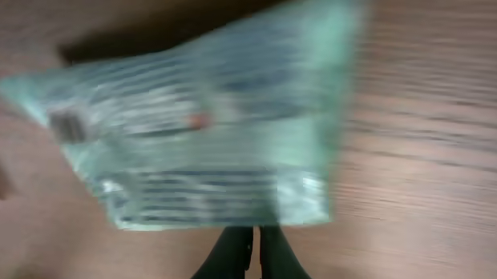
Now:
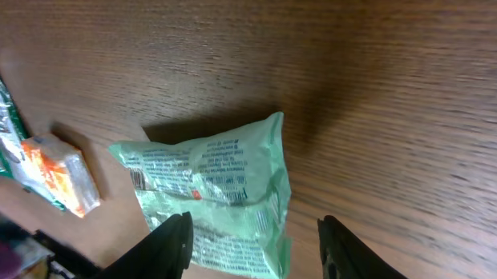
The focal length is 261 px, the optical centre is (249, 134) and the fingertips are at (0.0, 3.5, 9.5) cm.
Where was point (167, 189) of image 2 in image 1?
[135, 128]
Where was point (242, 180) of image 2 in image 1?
[295, 77]
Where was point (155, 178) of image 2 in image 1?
[109, 114]
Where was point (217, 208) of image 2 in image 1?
[248, 130]
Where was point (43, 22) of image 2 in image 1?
out of view
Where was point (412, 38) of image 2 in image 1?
out of view
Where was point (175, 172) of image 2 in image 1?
[152, 92]
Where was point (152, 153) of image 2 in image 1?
[99, 71]
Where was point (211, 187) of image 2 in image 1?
[235, 99]
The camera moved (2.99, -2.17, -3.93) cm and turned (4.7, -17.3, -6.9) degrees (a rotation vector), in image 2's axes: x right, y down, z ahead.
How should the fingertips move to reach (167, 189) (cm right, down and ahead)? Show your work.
Match in image 1: (135, 128)
Lens distortion: small
Corrected for the turn = (135, 128) rotated by (-4.7, 17.3, 6.9) degrees = (220, 141)
Parallax in x = 220 − 167 = 53 px
Pixels from centre = 220 − 249 = -29 px
Depth = (focal length × move right − pixels from centre × move ahead) / parallax = (261 × 2.99 − (-29) × (-3.93)) / 53 = (780.39 − 113.97) / 53 = 666.42 / 53 = 12.6 cm
Right of the camera = (x − centre x) × depth / focal length = (167 − 249) × 12.6 / 261 = -4.0 cm
Down from the camera = (y − centre y) × depth / focal length = (189 − 134) × 12.6 / 261 = 2.7 cm
From the fingertips = (right, down, depth) − fingertips = (-4.0, 2.7, 12.6) − (0.0, 3.5, 9.5) = (-4.0, -0.8, 3.1) cm
Between the fingers? no
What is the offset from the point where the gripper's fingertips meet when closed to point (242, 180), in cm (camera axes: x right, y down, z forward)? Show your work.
Match in image 1: (295, 77)
Lens distortion: small
Corrected for the turn = (295, 77) rotated by (-4.7, 17.3, 6.9) degrees = (388, 106)
Parallax in x = 388 − 242 = 146 px
Pixels from centre = 388 − 249 = 139 px
Depth = (focal length × move right − pixels from centre × move ahead) / parallax = (261 × 2.99 − 139 × (-3.93)) / 146 = (780.39 − (-546.27)) / 146 = 1326.66 / 146 = 9.1 cm
Right of the camera = (x − centre x) × depth / focal length = (242 − 249) × 9.1 / 261 = -0.2 cm
Down from the camera = (y − centre y) × depth / focal length = (180 − 134) × 9.1 / 261 = 1.6 cm
From the fingertips = (right, down, depth) − fingertips = (-0.2, 1.6, 9.1) − (0.0, 3.5, 9.5) = (-0.2, -1.9, -0.4) cm
Between the fingers? no
